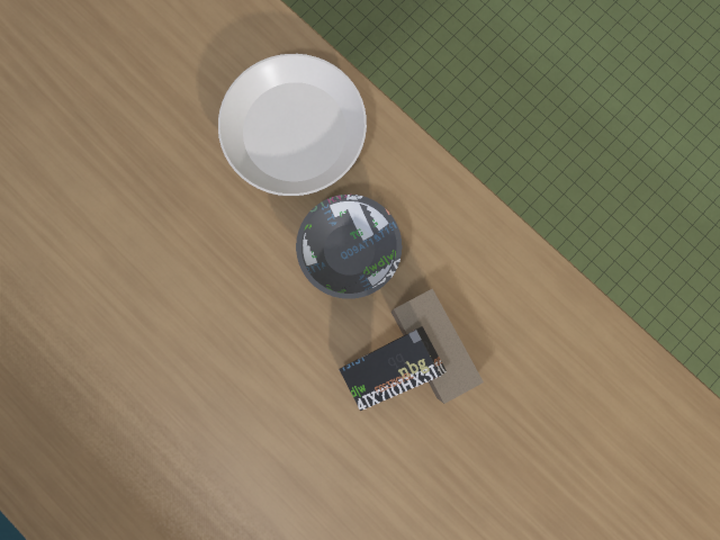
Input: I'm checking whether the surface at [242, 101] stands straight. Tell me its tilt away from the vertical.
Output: Roughly 44°.
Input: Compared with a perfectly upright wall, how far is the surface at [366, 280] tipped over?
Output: Roughly 42°.
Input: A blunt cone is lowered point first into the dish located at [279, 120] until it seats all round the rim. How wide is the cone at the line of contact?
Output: Roughly 14 cm.
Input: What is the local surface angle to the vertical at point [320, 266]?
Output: Roughly 44°.
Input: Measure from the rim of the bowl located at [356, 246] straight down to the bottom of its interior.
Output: Roughly 2 cm.
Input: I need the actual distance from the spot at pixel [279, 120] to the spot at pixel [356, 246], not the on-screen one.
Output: Roughly 15 cm.
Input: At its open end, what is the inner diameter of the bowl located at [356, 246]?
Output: Roughly 9 cm.
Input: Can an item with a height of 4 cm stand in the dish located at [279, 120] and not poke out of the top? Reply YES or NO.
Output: NO.
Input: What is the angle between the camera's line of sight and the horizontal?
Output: Roughly 83°.
